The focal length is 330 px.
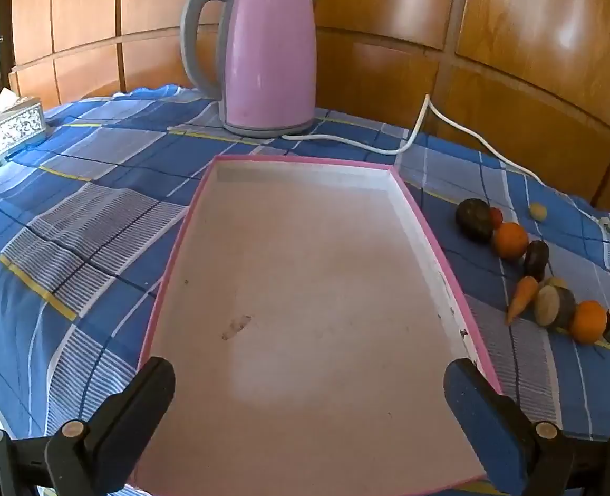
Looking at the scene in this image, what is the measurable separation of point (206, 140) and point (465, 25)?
46.5 centimetres

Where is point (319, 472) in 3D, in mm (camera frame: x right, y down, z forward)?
(7, 112, 134)

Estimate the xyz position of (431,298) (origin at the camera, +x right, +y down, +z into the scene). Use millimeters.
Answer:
(95, 38, 230)

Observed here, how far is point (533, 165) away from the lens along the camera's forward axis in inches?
19.22

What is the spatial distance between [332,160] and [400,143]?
0.20 meters

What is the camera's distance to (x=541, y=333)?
0.720 ft

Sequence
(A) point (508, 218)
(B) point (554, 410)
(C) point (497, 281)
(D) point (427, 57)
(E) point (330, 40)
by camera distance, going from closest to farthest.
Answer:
(B) point (554, 410) < (C) point (497, 281) < (A) point (508, 218) < (D) point (427, 57) < (E) point (330, 40)

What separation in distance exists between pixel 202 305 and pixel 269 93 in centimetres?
31.8

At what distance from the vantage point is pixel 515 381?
18.0 centimetres

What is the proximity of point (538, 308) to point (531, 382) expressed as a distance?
8.1cm

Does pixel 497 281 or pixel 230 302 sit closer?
pixel 230 302

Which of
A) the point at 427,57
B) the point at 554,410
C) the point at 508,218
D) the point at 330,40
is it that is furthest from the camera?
the point at 330,40

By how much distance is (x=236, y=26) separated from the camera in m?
0.35

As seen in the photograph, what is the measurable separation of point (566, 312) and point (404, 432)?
0.614 feet

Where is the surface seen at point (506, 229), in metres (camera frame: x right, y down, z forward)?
(0.205, -0.021, 0.284)

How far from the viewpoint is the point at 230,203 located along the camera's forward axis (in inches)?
11.99

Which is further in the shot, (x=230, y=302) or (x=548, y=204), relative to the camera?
(x=548, y=204)

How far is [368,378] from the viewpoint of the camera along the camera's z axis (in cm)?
17.9

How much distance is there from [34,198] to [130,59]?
1.819ft

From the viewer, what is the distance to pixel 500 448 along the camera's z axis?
60mm

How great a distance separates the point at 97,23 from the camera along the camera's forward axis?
59.1cm

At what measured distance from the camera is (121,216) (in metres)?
0.28
